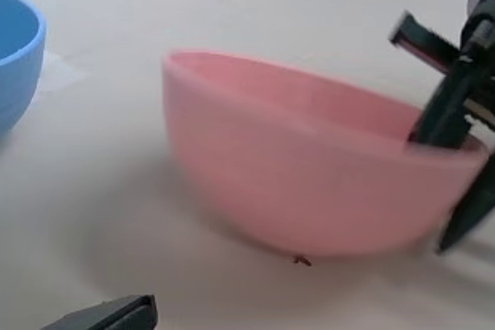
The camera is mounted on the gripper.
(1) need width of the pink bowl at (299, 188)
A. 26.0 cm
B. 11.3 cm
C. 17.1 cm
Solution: B
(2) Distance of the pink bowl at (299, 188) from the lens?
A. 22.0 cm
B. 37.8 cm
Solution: A
